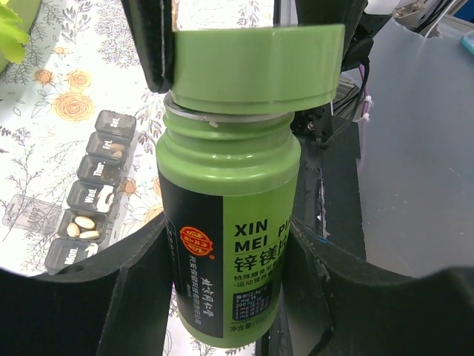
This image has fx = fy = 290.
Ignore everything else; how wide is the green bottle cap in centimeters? About 1.8 cm
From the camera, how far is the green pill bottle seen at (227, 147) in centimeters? About 7.8 cm
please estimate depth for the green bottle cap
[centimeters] About 6.5 cm
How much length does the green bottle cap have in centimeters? About 4.3 cm
